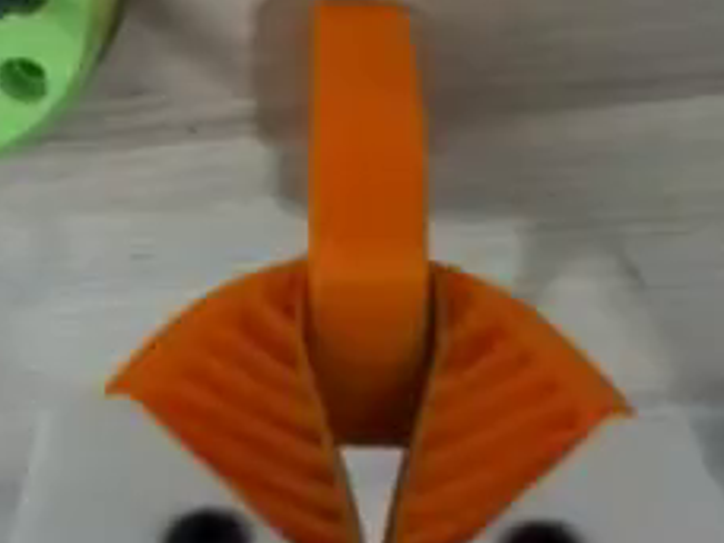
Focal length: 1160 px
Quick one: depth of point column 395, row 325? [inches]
Roughly 7.3 in from the viewpoint.
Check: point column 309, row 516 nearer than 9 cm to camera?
nope
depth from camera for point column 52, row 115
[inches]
Its depth is about 9.2 in.
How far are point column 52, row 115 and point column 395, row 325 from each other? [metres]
About 0.093 m, straight-line.
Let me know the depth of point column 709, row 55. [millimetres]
Roughly 242 mm from the viewpoint.
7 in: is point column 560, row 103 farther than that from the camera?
yep
